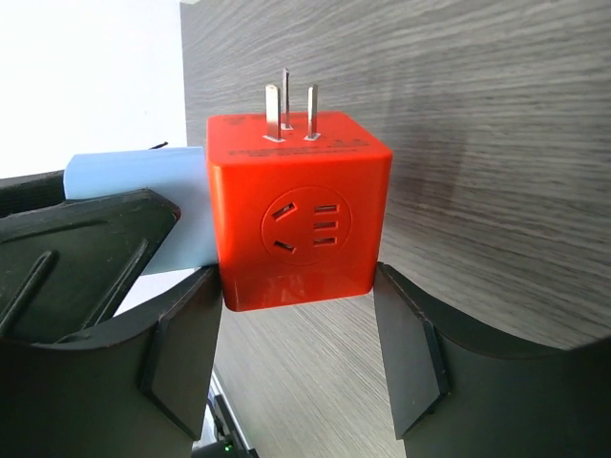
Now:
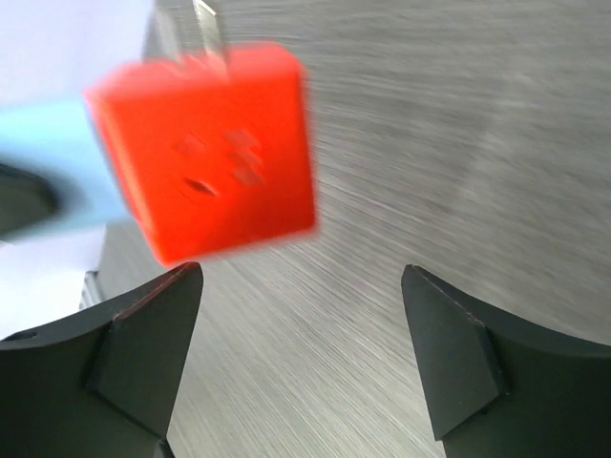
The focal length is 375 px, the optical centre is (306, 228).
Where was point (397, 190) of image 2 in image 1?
[483, 189]
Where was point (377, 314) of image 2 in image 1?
hidden
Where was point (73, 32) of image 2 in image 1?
[123, 100]
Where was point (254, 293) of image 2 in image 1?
[329, 347]
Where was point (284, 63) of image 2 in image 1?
moved
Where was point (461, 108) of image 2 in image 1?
[570, 20]
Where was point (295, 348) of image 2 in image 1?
[390, 424]
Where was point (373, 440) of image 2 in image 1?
out of view
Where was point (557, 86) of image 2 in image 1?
out of view
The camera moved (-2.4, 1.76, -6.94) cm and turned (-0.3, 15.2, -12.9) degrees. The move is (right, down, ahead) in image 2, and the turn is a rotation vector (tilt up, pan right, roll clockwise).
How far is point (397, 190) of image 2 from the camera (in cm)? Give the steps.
Same point in image 1: (483, 189)
Lens distortion: small
Corrected for the turn = (483, 189) rotated by (0.3, -15.2, 12.9) degrees = (377, 217)
Shift in y = 217 - 190 = 27 px
Pixels from centre = 217 - 228 = -11 px
Depth = (focal length · move down - pixels from centre · move ahead) / shift = (375 · 1.76 - (-11) · (-6.94)) / 27 = (660 - 76.34) / 27 = 583.66 / 27 = 21.6 cm
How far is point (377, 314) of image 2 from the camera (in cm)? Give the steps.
Same point in image 1: hidden, so can't triangulate
Depth ≈ 21.6 cm
